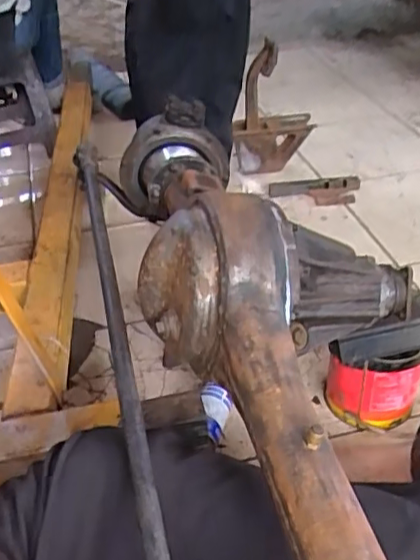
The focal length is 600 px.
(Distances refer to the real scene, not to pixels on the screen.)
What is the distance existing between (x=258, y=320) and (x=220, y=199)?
0.18 m

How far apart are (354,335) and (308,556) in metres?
0.43

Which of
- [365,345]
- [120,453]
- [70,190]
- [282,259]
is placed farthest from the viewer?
[70,190]

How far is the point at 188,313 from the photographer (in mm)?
736

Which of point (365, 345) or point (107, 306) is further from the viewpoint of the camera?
point (365, 345)

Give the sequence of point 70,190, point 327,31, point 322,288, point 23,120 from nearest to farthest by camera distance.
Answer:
1. point 322,288
2. point 70,190
3. point 23,120
4. point 327,31

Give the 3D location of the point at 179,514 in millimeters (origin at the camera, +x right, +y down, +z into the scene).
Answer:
(-30, 233, 586)

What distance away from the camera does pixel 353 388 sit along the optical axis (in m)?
0.96

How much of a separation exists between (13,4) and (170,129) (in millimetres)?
672

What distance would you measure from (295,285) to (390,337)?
23.6cm

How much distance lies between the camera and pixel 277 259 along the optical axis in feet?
2.35

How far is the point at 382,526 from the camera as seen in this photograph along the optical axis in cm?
69.9

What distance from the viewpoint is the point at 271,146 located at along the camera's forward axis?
64.87 inches

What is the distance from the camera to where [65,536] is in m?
0.50

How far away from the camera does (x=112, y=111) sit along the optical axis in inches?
77.42

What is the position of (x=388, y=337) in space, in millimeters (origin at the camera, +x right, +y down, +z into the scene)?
(264, 84, 880)

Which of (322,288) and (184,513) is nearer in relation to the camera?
(184,513)

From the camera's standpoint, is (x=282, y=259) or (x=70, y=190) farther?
(x=70, y=190)

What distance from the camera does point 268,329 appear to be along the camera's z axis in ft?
2.28

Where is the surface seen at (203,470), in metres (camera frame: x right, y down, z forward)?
(-0.007, 0.203, 0.631)

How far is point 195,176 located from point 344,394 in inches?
16.81

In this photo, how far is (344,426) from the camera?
0.99 meters

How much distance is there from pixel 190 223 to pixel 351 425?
0.46m
